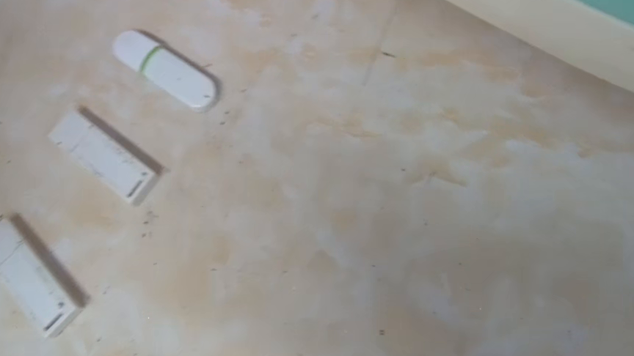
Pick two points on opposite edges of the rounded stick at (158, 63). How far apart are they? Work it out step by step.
Actual size ≈ 6.3 cm
Opposite edges: (118, 36), (215, 101)
Size in pixels = √((215 − 118)² + (101 − 36)²) = 117 px
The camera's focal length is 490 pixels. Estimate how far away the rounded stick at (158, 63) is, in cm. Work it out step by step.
Distance from the camera = focal length × actual size / size in pixels = 490 × 6.3 / 117 = 26.4 cm
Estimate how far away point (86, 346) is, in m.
0.221
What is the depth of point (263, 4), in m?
0.263
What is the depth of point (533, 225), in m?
0.226
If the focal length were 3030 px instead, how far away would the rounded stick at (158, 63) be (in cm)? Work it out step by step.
Distance from the camera = focal length × actual size / size in pixels = 3030 × 6.3 / 117 = 163.2 cm
